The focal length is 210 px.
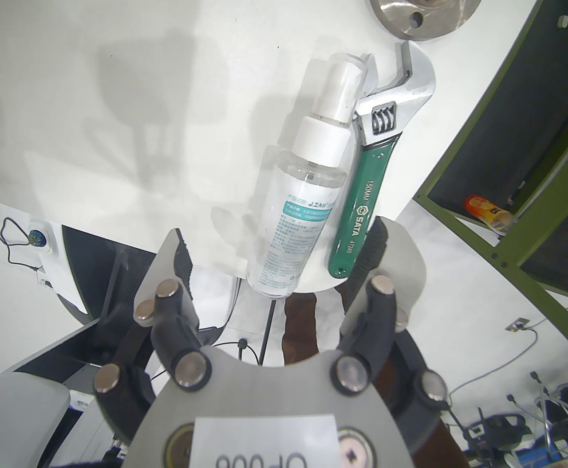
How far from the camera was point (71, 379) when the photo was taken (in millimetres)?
515

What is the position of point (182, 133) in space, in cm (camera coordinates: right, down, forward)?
(-5.7, -5.8, 13.0)

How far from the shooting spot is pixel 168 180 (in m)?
0.147

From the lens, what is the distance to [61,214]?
16.6 cm

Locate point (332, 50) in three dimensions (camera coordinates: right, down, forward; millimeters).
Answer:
(30, -91, 104)

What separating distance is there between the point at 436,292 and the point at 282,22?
1340 millimetres

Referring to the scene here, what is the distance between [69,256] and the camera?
535 mm

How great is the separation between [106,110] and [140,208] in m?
0.068

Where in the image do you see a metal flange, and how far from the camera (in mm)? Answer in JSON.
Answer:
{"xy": [421, 18], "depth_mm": 88}

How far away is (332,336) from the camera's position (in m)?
1.256

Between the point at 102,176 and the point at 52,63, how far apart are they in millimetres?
71

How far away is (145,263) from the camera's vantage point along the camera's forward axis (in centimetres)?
59.7

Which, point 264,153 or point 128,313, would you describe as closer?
point 264,153

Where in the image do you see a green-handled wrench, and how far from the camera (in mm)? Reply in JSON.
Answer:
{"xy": [368, 190], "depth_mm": 133}

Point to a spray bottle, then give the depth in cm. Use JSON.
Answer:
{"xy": [301, 199], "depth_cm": 10.9}

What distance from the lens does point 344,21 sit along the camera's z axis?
97 millimetres

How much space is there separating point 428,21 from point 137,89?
155mm

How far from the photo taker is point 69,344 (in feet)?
1.669

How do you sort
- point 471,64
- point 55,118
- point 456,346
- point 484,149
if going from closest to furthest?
point 471,64, point 55,118, point 484,149, point 456,346

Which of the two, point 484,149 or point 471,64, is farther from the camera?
point 484,149
